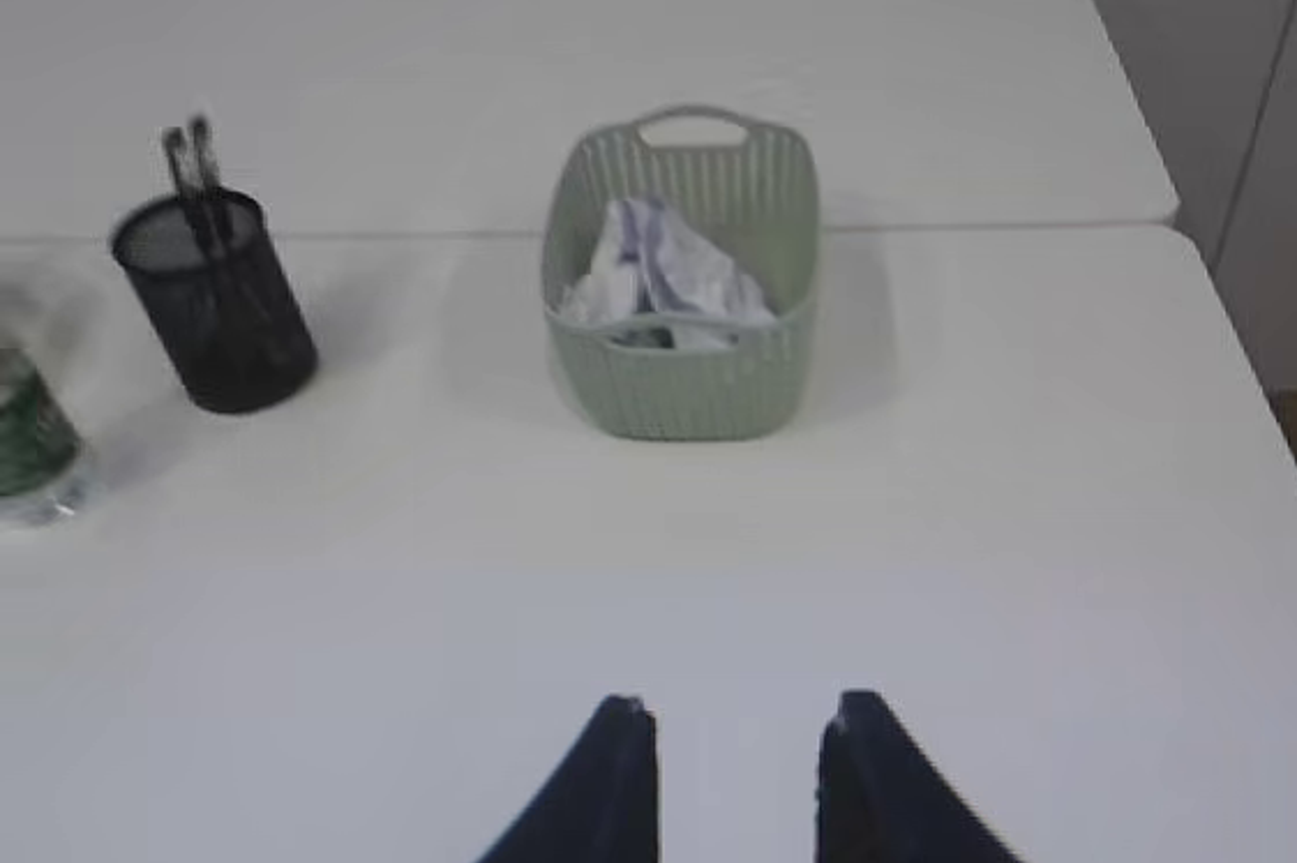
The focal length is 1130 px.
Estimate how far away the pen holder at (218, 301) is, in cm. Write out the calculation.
Real size ≈ 12.9 cm
Edge pixels: (174, 196), (255, 409)
Size in pixels = √((255 − 174)² + (409 − 196)²) = 228 px
Distance from the camera = focal length × real size ÷ size in pixels = 1130 × 12.9 ÷ 228 = 63.9 cm
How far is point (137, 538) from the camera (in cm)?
62.4
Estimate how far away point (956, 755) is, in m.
0.51
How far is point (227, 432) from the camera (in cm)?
68.0
